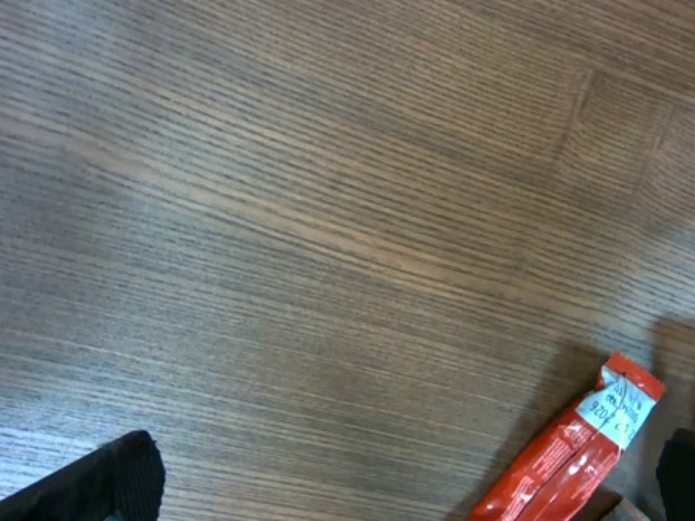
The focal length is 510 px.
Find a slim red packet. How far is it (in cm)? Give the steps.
Position in the image: (542, 490)
Endpoints: (526, 447), (587, 499)
Span in pixels = √((587 - 526)² + (499 - 447)²) = 80 px
Real span ≈ 3.1 cm
Depth = focal length × real span / span in pixels = 510 × 3.1 / 80 = 19.8 cm
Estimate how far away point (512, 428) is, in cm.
20.6
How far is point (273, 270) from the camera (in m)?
0.18
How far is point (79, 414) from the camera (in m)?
0.18
